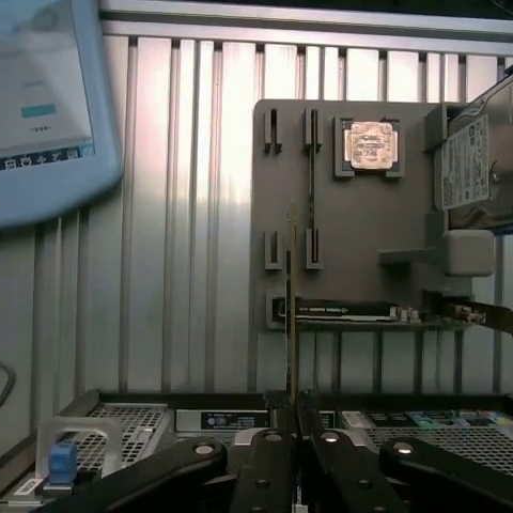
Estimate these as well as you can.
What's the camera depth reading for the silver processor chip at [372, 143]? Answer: 38.0 cm
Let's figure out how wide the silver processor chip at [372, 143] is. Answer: 4.7 cm
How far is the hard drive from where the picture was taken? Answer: 27.9 cm
